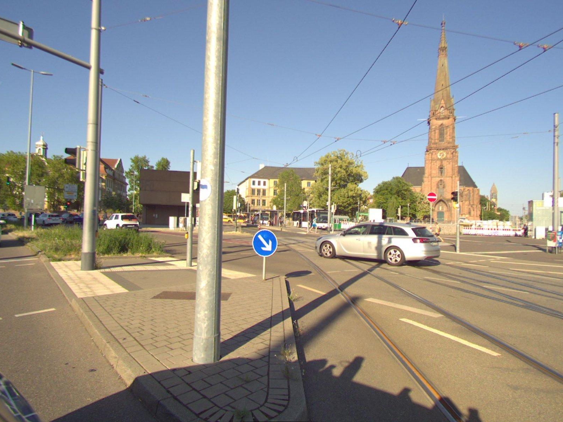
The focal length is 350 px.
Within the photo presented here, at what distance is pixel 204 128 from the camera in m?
3.43

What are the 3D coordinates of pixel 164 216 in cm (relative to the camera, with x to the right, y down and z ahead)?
(-1741, 79, 5217)

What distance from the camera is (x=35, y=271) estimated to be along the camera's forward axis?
29.6ft

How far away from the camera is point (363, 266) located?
11.9 meters

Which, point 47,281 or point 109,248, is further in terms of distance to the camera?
point 109,248

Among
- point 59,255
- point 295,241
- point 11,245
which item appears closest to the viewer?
point 59,255

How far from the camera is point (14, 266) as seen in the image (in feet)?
32.8

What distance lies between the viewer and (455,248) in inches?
454

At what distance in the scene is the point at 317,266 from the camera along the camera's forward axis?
11.4m

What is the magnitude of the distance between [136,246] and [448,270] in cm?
1122

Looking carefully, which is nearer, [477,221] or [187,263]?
[187,263]

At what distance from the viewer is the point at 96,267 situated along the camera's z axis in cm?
934

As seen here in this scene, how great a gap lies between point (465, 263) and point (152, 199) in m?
42.8

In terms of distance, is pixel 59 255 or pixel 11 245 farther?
pixel 11 245

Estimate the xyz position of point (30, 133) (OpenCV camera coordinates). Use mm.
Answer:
(-19171, -5757, 26690)

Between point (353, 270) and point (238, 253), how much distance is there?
6.24m

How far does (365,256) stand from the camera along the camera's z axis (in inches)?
497

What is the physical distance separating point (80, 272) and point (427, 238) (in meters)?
10.1

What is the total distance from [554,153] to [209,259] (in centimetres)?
1960

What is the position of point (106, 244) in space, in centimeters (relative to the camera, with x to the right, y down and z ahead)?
(-633, 119, 1267)

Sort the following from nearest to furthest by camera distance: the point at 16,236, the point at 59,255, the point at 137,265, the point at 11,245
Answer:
the point at 137,265
the point at 59,255
the point at 11,245
the point at 16,236

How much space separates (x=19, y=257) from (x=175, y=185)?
3813 centimetres

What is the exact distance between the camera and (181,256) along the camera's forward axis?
46.2ft
